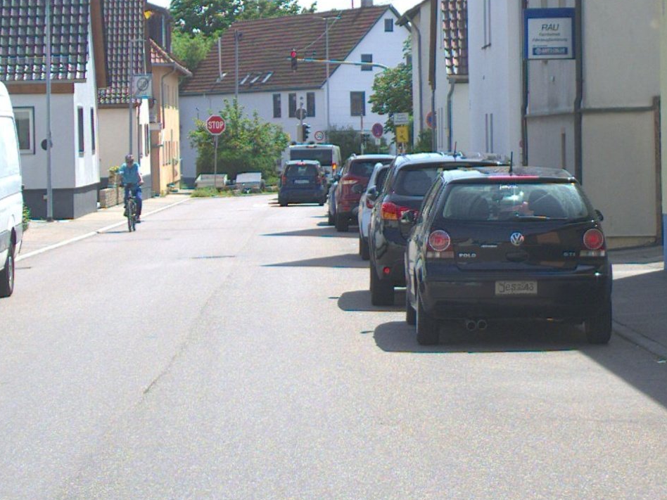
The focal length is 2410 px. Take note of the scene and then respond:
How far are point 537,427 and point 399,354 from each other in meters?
5.13

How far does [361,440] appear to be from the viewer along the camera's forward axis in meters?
13.2

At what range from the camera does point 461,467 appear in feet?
39.5

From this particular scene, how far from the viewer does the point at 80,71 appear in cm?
6796

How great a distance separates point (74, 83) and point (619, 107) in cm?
3360

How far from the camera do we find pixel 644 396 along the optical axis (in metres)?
15.4

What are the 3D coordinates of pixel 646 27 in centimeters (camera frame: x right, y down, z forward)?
(473, -333, 3640)

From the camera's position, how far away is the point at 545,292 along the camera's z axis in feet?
64.2

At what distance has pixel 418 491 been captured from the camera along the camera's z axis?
36.6 feet

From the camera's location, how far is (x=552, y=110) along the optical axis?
4479cm

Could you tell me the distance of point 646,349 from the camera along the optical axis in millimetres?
19167

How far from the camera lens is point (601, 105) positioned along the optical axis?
1440 inches

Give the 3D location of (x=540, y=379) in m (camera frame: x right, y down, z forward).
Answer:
(1.42, 0.89, 16.67)

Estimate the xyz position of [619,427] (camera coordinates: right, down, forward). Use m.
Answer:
(1.62, 1.00, 13.72)
